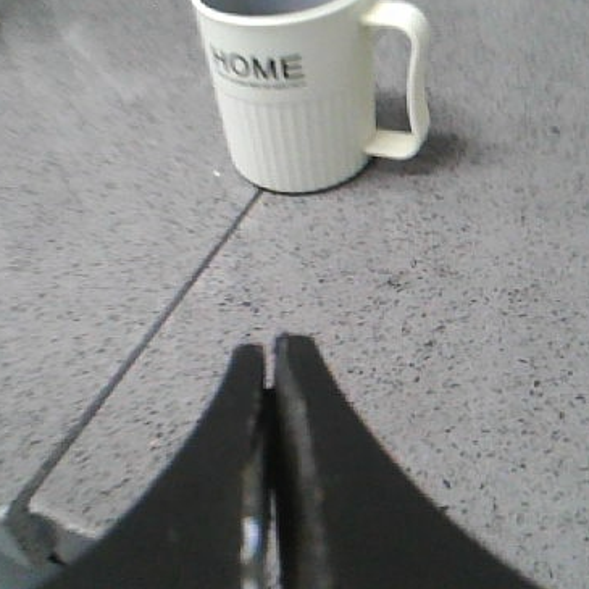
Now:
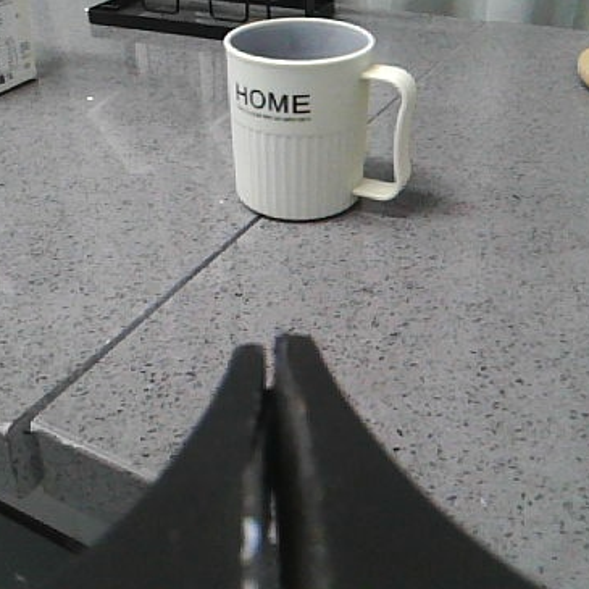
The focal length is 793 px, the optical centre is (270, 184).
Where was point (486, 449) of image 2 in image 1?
[549, 499]
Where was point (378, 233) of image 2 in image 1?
[399, 199]
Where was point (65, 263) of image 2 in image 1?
[49, 278]
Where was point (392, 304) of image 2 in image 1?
[423, 300]
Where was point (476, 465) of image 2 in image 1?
[539, 523]
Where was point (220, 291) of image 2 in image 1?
[225, 300]
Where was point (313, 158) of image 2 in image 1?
[316, 126]
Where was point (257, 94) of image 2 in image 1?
[239, 60]
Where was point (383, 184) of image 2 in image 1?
[399, 137]
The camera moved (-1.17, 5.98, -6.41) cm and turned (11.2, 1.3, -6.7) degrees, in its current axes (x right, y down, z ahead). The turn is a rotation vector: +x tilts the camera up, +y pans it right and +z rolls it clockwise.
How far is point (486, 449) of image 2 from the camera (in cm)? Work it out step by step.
Match in image 1: (549, 499)
Lens distortion: small
With the camera's turn undone = (549, 499) rotated by (-11.2, -1.3, 6.7) degrees = (506, 727)
Parallax in y = 727 - 449 = 278 px
Pixels from centre = 727 - 184 = 543 px
Depth = (focal length * move down - pixels from centre * move ahead) / parallax = (793 * 5.98 - 543 * (-6.41)) / 278 = (4742.14 - (-3480.63)) / 278 = 8222.77 / 278 = 29.6 cm
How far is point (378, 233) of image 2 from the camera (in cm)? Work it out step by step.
Match in image 1: (399, 199)
Lens distortion: small
With the camera's turn undone = (399, 199) rotated by (-11.2, -1.3, 6.7) degrees = (372, 370)
Parallax in y = 370 - 233 = 137 px
Pixels from centre = 370 - 184 = 186 px
Depth = (focal length * move down - pixels from centre * move ahead) / parallax = (793 * 5.98 - 186 * (-6.41)) / 137 = (4742.14 - (-1192.26)) / 137 = 5934.4 / 137 = 43.3 cm
